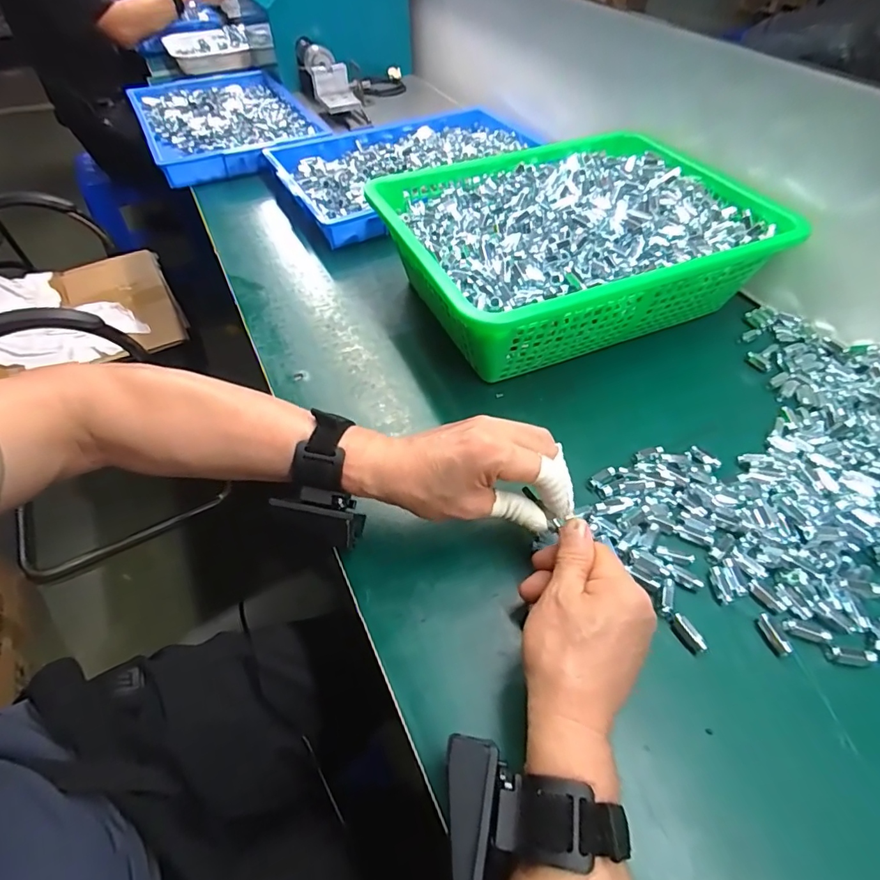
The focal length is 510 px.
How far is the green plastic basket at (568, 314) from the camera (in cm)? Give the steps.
Endpoints: (438, 322), (800, 216)
Physical size ≈ 43.4 cm
Size in pixels = √((800 - 438)² + (322 - 216)²) = 377 px
Distance from the camera = focal length × physical size / size in pixels = 510 × 43.4 / 377 = 58.7 cm
